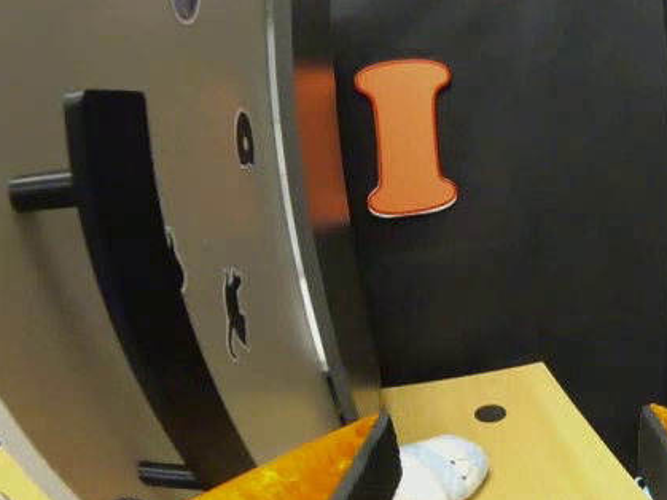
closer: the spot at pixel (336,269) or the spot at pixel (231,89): the spot at pixel (231,89)
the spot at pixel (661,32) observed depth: 0.825 meters
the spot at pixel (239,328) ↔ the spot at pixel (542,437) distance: 0.679 meters
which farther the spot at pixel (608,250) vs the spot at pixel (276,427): the spot at pixel (608,250)
